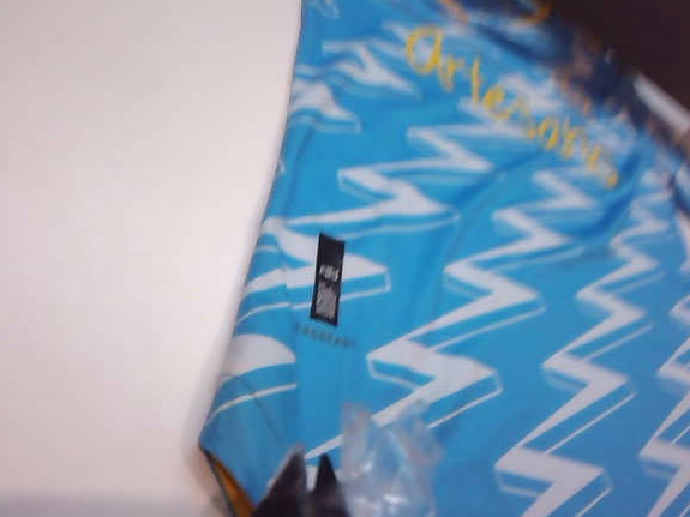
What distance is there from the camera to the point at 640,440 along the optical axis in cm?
36.4

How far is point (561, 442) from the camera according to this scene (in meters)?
0.320

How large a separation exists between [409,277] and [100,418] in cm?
17.9

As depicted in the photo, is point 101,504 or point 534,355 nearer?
point 101,504

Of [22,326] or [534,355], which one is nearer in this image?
[22,326]

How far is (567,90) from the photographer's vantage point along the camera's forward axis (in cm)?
60.6

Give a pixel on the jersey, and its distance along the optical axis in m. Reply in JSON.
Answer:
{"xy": [487, 293], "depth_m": 0.352}

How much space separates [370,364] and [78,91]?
18.7 centimetres

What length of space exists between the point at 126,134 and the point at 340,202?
116 mm

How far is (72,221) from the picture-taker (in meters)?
0.225

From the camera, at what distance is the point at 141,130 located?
264 mm

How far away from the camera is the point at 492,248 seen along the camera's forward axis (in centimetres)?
37.8

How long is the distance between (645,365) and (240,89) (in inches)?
14.04

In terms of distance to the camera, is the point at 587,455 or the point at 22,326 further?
the point at 587,455

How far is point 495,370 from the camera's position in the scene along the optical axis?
320 mm

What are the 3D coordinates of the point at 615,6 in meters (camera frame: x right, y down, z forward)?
(0.328, -0.307, 0.654)

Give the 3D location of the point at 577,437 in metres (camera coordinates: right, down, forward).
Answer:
(0.142, 0.109, 0.330)

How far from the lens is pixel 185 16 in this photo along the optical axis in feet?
1.051
